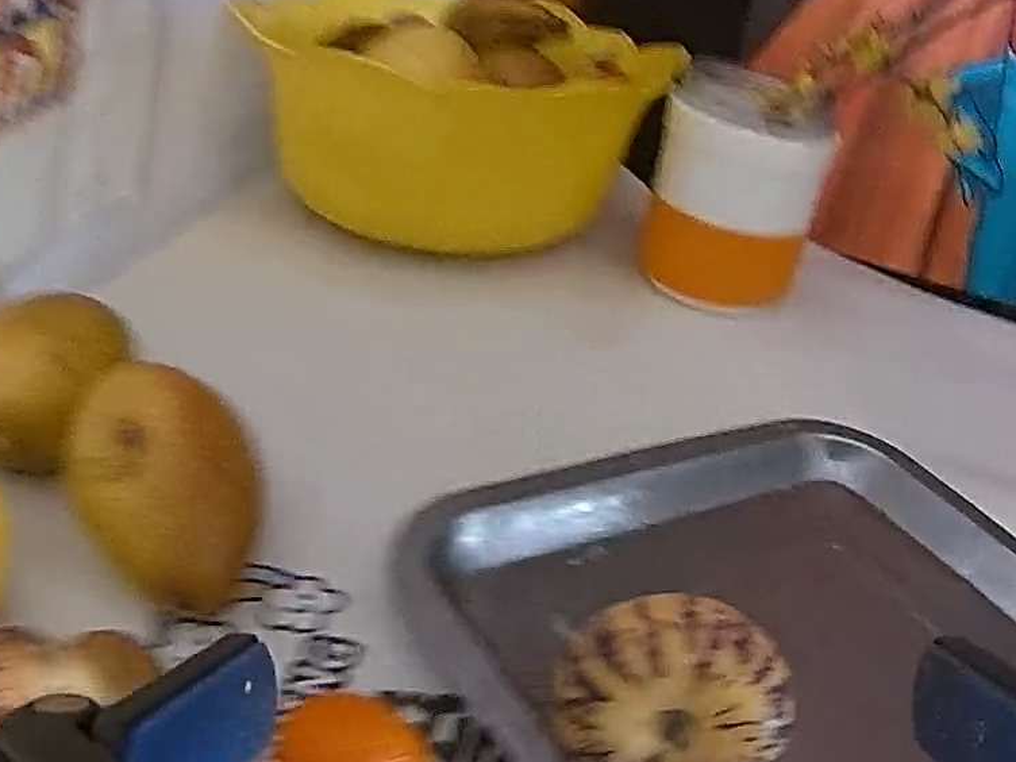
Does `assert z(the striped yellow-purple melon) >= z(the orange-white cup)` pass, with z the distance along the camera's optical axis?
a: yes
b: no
b
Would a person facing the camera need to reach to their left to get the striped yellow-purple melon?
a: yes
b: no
a
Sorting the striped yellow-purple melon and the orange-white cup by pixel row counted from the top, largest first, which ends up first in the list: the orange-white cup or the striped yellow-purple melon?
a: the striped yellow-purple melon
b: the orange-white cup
a
